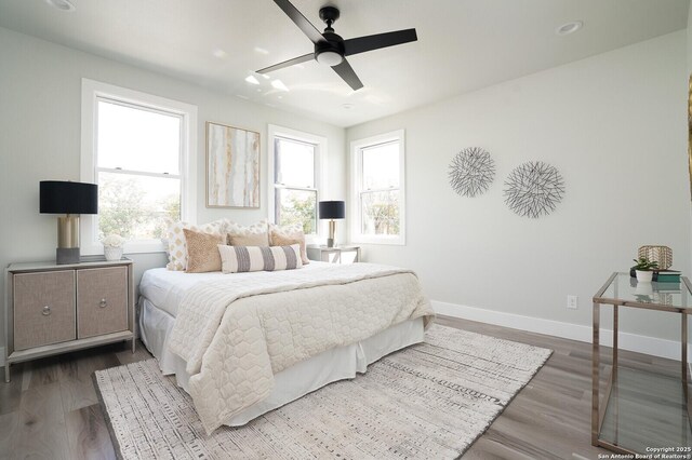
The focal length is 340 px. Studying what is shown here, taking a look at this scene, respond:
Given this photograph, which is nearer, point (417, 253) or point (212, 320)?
point (212, 320)

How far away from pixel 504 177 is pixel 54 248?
441 cm

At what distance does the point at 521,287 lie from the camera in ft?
11.9

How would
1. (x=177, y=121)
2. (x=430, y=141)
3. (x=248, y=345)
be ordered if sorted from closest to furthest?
(x=248, y=345), (x=177, y=121), (x=430, y=141)

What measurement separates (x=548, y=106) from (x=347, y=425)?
3463mm

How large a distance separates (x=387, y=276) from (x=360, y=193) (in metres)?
2.60

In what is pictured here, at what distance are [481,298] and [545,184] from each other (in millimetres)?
1429

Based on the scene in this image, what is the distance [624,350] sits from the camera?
296 centimetres

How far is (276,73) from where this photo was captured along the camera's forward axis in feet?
11.5

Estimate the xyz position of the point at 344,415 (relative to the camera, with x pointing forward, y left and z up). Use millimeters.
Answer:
(1939, 9, -1064)

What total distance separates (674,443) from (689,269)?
1.71 meters

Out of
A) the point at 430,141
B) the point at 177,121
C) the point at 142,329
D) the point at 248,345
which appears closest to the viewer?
the point at 248,345

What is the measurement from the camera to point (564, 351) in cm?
294

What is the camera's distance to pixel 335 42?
7.70ft

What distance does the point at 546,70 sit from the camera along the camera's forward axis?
11.2 ft

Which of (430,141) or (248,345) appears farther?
(430,141)

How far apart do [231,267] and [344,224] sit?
259 centimetres

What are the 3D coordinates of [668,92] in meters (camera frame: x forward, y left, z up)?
(2.79, -2.66, 1.14)

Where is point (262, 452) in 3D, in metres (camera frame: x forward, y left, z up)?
(1.62, 0.40, -1.07)

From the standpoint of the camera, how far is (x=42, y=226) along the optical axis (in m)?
2.88

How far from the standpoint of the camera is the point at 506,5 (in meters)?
2.43

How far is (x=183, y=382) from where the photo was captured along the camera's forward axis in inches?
86.2
